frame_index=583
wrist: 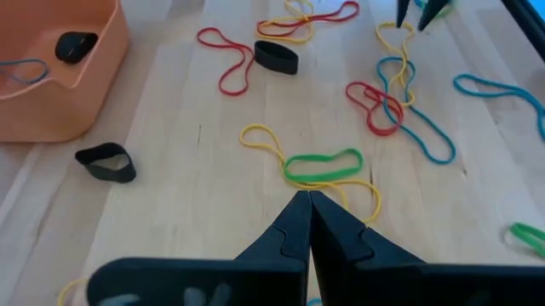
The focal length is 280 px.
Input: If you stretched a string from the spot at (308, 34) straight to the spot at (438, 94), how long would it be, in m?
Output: Around 0.172 metres.
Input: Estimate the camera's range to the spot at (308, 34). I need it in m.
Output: Around 0.355 metres.
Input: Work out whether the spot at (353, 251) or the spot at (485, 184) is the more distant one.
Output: The spot at (485, 184).
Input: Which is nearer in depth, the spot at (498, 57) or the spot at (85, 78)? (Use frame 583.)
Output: The spot at (85, 78).
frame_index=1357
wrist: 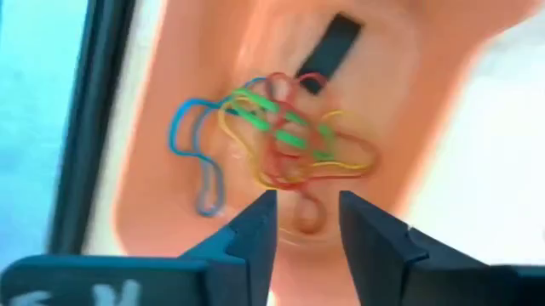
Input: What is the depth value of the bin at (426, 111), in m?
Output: Around 0.181 metres.
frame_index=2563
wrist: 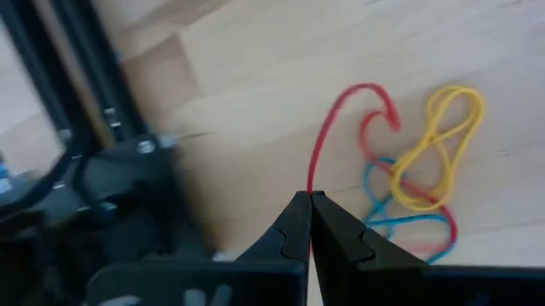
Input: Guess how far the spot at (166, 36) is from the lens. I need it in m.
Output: Around 0.192 metres.
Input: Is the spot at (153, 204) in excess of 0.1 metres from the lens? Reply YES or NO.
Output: YES.
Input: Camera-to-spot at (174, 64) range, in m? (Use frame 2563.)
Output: Around 0.195 metres.
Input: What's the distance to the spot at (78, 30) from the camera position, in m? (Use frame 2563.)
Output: Around 0.193 metres.
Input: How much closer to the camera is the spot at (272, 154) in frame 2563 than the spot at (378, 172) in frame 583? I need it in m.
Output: 0.062 metres.
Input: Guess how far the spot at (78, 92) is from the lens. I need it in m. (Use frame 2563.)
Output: Around 0.225 metres.
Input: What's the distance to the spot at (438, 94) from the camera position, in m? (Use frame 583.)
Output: Around 0.299 metres.
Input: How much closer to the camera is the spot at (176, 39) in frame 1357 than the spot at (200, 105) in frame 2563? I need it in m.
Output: 0.062 metres.
